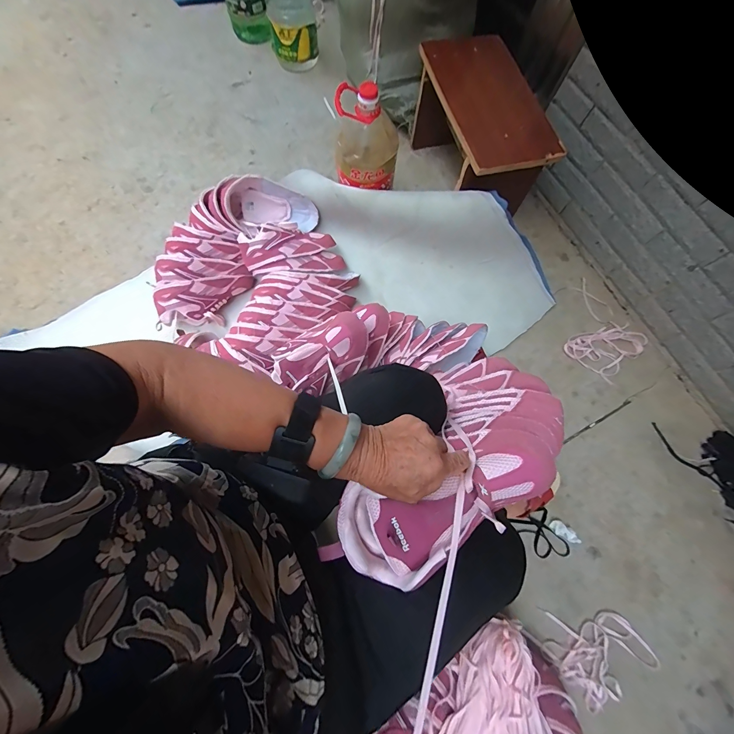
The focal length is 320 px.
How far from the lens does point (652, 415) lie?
34.00 inches

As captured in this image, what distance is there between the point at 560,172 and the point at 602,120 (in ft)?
0.525

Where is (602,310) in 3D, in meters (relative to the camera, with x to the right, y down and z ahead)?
(0.699, -0.168, 0.946)

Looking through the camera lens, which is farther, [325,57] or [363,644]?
[325,57]

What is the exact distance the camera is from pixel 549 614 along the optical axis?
2.362 feet

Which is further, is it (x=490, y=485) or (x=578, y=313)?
(x=578, y=313)

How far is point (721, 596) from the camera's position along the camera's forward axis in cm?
72.9

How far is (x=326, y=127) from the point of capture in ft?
3.608

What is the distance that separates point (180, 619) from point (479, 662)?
1.914ft

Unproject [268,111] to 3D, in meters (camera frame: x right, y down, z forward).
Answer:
(-0.344, -0.895, 1.117)

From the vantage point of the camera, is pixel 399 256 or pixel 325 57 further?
pixel 325 57

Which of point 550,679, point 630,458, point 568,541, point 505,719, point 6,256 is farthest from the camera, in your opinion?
point 6,256

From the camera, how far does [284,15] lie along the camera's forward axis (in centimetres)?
104.8

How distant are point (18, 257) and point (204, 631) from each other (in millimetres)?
1276

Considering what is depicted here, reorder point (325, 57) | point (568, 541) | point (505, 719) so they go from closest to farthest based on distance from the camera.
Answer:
1. point (505, 719)
2. point (568, 541)
3. point (325, 57)

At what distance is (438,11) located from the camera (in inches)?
34.39

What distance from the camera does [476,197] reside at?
814 millimetres

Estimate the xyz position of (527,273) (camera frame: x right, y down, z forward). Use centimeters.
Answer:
(44.0, -25.6, 87.6)

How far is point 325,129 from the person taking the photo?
1101mm

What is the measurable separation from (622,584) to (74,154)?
197.2 centimetres

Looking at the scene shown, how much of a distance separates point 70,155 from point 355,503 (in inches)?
56.02

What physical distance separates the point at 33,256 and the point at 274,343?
0.819m

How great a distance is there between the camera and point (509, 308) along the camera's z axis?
909mm
